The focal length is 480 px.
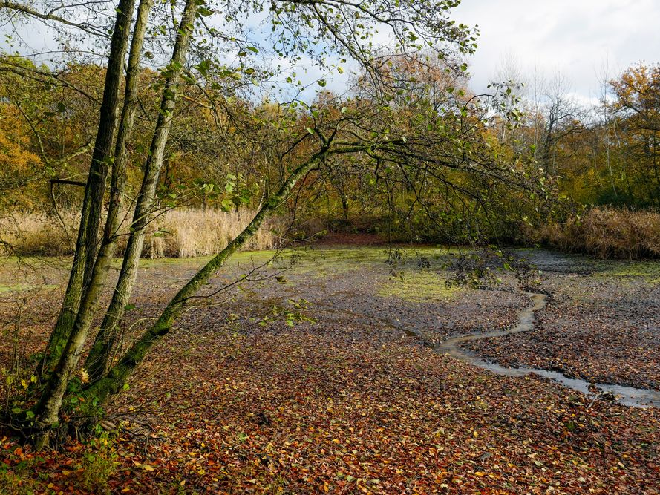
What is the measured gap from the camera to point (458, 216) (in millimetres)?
3756

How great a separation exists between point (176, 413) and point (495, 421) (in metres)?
3.04

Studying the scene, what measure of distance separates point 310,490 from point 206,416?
1407 mm

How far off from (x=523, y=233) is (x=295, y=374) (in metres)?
3.27

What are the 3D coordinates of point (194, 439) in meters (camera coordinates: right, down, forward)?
(-1.12, 1.58, 3.96)

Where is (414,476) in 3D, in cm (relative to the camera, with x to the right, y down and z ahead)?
(65, 176, 372)

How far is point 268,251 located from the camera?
2051cm

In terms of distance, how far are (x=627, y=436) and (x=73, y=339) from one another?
4.80m

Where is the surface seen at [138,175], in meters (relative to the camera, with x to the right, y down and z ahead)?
(-8.76, -3.29, 22.03)

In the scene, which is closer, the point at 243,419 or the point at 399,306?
the point at 243,419

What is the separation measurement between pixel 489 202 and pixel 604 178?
3431 cm

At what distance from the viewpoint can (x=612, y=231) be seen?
57.7 ft

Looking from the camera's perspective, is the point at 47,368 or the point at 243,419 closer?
the point at 47,368

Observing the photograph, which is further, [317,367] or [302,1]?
[317,367]

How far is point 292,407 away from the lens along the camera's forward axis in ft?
15.7

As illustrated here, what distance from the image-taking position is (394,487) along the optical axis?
3.54 meters

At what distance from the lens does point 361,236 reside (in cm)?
2834

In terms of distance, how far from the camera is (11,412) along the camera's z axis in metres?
3.31

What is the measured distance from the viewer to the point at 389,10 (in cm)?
453

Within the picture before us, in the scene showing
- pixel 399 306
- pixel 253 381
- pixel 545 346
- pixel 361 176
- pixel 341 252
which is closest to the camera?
pixel 361 176

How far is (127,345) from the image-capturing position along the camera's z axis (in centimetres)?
456

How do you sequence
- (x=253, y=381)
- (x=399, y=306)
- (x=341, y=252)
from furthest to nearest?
(x=341, y=252) > (x=399, y=306) > (x=253, y=381)

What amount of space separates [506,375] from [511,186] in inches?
130
